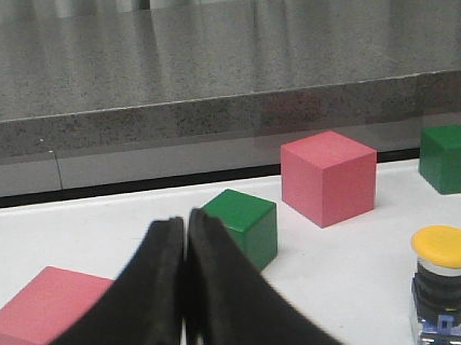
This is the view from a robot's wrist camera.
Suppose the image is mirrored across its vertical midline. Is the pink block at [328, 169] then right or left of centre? Left.
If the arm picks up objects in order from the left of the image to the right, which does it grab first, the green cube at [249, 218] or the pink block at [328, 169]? The green cube.
